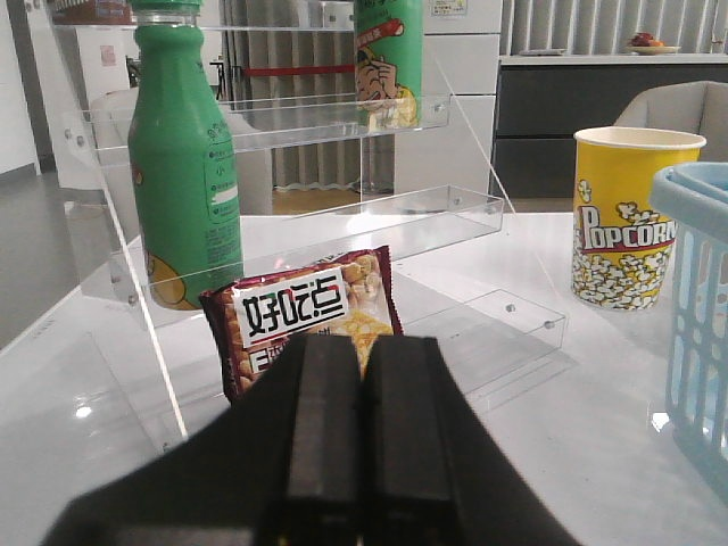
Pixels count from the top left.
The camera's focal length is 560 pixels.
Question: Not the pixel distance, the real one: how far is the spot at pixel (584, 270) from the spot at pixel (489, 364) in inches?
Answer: ~7.1in

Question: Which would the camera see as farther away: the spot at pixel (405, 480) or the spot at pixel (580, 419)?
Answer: the spot at pixel (580, 419)

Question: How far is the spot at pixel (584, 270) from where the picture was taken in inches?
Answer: ~23.7in

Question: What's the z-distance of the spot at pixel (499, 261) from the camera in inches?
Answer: ~29.0in

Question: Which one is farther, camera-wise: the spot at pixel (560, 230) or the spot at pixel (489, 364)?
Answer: the spot at pixel (560, 230)

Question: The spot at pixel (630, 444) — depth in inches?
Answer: ~15.7in

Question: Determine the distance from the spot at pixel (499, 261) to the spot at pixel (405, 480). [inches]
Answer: ~27.0in

